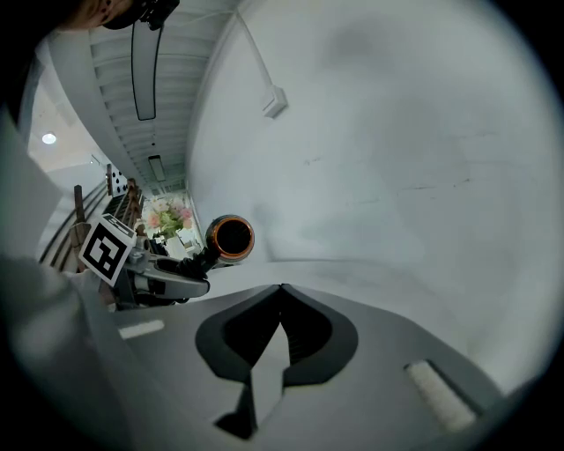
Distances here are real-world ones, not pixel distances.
distance between the point at (x=199, y=206) and the point at (x=393, y=145): 272.2 centimetres
the point at (x=347, y=286) distance to camera: 27.9 centimetres
depth at the point at (x=390, y=212): 26.9 centimetres
Distance (the point at (x=254, y=227), the point at (x=390, y=212)): 69.5 centimetres
depth to the point at (x=393, y=145): 22.0 centimetres
